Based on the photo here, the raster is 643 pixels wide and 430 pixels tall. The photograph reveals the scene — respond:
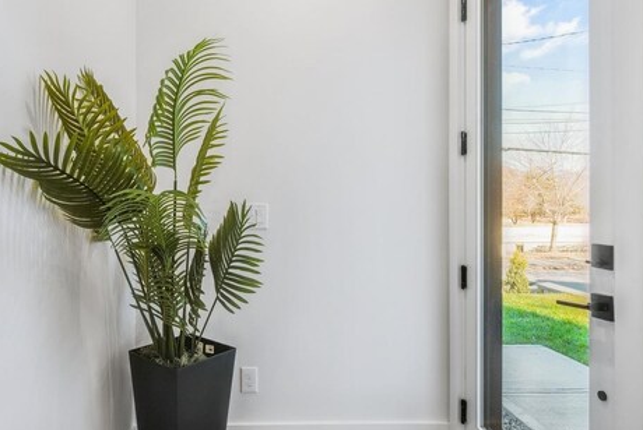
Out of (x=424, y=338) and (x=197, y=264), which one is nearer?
(x=197, y=264)

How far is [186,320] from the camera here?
1.80 meters

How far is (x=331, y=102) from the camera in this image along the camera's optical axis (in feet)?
7.22

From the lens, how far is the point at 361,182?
2236 millimetres

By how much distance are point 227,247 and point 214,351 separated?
1.35ft

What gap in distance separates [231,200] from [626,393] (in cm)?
156

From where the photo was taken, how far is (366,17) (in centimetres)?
220

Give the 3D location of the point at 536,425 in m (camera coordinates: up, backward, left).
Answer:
(-0.70, -1.68, -0.71)

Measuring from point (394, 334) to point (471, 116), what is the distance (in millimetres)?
1042

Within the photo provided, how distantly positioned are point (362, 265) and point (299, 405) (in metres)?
0.71

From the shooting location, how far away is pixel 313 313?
2.24 m

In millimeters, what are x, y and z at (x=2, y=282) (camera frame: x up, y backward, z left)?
(-163, -1085, 763)

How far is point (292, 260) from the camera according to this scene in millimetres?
2218

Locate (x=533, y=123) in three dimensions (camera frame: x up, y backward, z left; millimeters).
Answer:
(311, -1664, -710)

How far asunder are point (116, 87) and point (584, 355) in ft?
6.14

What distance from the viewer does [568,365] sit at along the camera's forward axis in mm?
1498

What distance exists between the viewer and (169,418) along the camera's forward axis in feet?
5.38

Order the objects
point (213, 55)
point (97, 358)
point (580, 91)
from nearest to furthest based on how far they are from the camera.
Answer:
point (580, 91)
point (97, 358)
point (213, 55)

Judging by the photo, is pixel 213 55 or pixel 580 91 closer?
pixel 580 91

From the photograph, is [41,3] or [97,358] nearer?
[41,3]

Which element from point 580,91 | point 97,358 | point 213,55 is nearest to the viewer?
point 580,91

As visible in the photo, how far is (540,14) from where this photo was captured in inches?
63.4

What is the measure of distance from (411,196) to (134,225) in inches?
51.0
